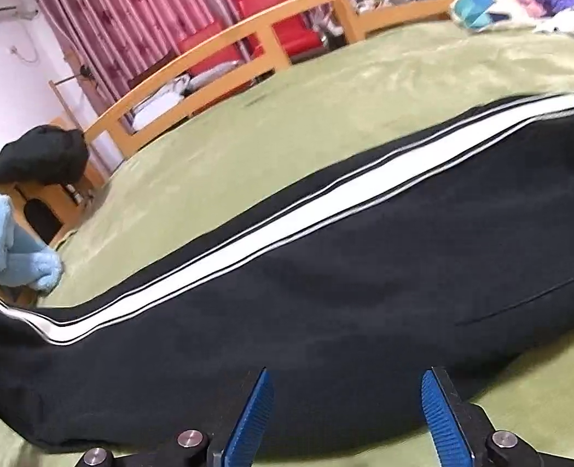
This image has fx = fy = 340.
Estimate the camera's range to the green bed cover at x=395, y=78.
Answer: 61.9 cm
